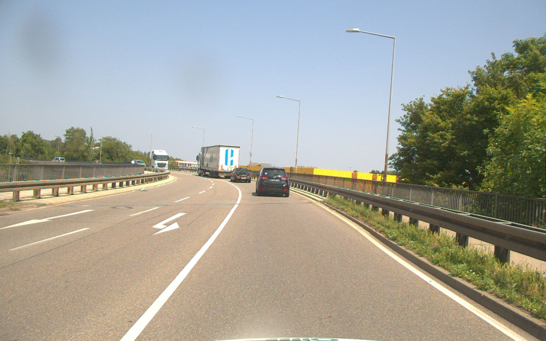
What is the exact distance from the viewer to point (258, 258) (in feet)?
26.2

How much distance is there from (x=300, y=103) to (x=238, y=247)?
41.5 m

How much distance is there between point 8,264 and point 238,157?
49402 millimetres

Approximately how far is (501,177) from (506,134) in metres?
1.15

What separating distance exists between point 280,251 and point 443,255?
9.77 ft

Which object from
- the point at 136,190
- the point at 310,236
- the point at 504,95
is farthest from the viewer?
the point at 136,190

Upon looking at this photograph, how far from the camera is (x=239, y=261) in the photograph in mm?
7753

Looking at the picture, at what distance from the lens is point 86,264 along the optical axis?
7.23m

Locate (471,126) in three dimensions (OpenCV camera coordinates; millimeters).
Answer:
(9715, -1953, 23016)

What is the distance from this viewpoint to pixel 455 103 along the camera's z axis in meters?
22.0

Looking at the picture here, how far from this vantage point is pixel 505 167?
12.8 metres

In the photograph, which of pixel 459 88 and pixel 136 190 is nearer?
pixel 459 88

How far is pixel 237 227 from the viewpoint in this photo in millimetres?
12001

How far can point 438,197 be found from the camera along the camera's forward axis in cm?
1687

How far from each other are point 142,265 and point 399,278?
3920 millimetres

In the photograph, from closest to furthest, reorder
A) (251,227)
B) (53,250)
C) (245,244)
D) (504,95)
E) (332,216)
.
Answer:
1. (53,250)
2. (245,244)
3. (251,227)
4. (332,216)
5. (504,95)

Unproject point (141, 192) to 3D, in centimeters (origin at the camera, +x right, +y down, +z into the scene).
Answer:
(-754, 132, 2542)

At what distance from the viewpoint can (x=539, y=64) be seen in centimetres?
2329

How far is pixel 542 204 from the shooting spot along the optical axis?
10.3 metres

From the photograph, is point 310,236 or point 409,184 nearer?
point 310,236

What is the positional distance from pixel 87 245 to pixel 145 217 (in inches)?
195

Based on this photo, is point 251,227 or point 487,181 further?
point 487,181

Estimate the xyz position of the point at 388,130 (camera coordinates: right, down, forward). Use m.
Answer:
(5.98, -1.93, 24.63)
